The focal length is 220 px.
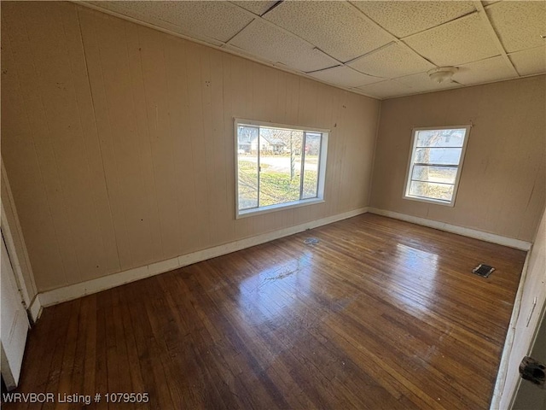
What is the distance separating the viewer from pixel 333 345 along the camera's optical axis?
1688 millimetres

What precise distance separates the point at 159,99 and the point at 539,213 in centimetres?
535

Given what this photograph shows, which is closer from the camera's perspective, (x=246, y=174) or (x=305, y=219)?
(x=246, y=174)

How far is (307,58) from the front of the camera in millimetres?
2746

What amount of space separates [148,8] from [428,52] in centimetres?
291

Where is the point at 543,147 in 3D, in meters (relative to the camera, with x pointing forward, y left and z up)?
(3.21, -3.94, 0.84)

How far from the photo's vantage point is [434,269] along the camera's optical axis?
9.21ft

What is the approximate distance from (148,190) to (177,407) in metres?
1.92

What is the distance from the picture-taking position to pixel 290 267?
2.80m

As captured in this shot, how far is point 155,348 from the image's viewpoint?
1.63 metres

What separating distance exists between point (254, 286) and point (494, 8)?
10.4 feet

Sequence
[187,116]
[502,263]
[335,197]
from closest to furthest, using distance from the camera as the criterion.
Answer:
1. [187,116]
2. [502,263]
3. [335,197]

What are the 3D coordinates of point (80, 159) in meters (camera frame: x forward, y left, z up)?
(2.01, 1.75, 0.42)

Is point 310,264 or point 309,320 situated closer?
point 309,320

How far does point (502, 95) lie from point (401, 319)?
3.96m

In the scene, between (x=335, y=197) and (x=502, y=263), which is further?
(x=335, y=197)

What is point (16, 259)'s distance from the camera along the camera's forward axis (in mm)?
1734

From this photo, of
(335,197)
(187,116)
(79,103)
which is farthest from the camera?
(335,197)

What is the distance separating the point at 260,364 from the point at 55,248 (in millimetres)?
2098

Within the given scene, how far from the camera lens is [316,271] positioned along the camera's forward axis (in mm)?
2729

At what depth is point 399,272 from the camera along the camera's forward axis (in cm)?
271

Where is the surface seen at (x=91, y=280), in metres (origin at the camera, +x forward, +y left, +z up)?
(2.23, 1.84, -0.76)

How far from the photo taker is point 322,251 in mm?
3279
